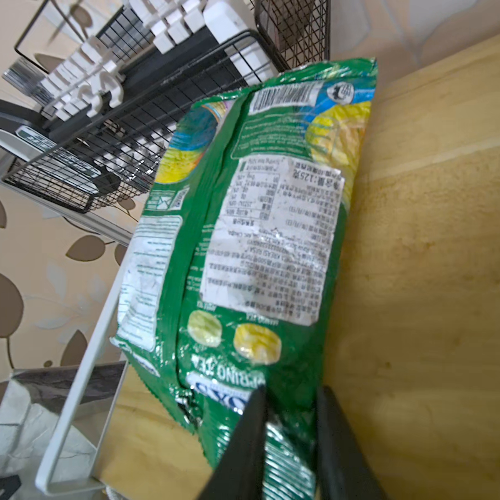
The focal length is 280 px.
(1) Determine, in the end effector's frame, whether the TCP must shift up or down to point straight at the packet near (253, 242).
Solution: Up
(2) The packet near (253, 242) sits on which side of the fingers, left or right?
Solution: Left
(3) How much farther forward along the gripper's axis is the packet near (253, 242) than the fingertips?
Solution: 3.3 cm
